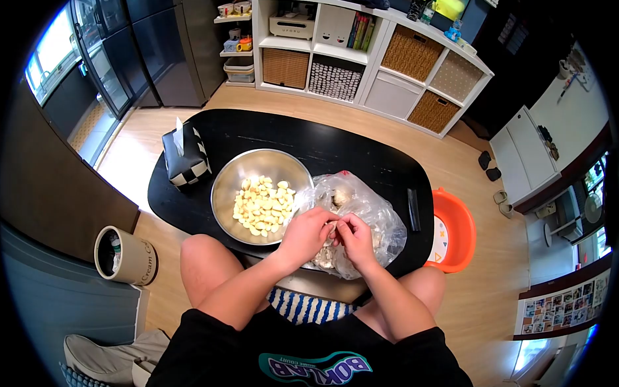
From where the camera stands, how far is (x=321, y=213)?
14.63 inches

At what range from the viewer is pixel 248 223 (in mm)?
504

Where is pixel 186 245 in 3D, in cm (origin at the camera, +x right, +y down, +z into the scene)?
(-27.5, 11.5, 38.4)

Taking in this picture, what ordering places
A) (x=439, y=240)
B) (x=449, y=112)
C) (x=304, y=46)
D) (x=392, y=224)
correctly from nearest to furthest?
(x=392, y=224), (x=439, y=240), (x=304, y=46), (x=449, y=112)

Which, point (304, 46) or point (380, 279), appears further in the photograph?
point (304, 46)

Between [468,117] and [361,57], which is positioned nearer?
[361,57]

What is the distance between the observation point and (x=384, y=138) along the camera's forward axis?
4.220ft

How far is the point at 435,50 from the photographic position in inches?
31.95

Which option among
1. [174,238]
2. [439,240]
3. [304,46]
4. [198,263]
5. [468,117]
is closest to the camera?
[198,263]

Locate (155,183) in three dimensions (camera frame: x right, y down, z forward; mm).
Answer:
(-500, -37, 517)

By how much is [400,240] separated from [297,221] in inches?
10.95

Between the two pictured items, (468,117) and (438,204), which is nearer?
(438,204)

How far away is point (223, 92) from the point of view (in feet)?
4.325

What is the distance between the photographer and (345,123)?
1.267m

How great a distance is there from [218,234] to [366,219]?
39.0 cm

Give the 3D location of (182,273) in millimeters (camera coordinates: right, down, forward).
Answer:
(-286, 178, 364)

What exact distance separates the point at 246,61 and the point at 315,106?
85.4 centimetres

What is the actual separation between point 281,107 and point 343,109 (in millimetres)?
429

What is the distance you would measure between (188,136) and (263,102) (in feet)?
3.002

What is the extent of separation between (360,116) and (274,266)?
126.5 centimetres

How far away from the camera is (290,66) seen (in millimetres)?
1163

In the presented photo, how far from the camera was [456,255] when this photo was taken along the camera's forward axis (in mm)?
686

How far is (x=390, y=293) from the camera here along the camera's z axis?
346 millimetres
